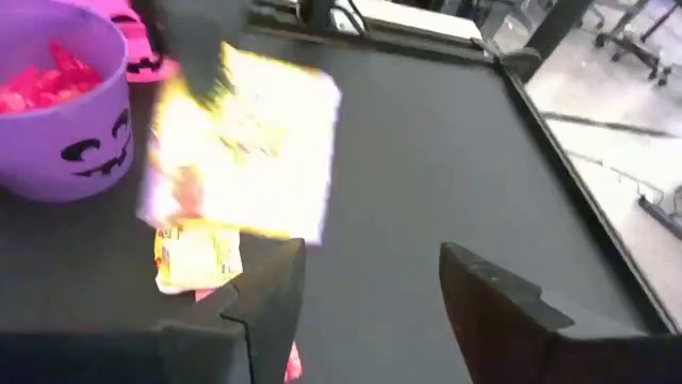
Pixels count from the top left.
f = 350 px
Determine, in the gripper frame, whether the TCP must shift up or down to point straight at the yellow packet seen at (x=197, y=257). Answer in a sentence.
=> In gripper coordinates, pointing straight at the yellow packet seen at (x=197, y=257) requires the gripper to move down.
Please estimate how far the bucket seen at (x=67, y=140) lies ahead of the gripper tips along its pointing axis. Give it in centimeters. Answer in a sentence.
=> The bucket seen at (x=67, y=140) lies ahead of the gripper tips, along the gripper axis, by 15.4 centimeters.
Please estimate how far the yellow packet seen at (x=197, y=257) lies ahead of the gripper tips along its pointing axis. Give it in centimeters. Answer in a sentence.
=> The yellow packet seen at (x=197, y=257) lies ahead of the gripper tips, along the gripper axis, by 16.2 centimeters.
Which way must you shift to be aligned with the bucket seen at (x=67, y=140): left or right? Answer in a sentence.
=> Compared with the jaws, the bucket seen at (x=67, y=140) is off to the left.
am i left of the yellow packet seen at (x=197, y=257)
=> No.
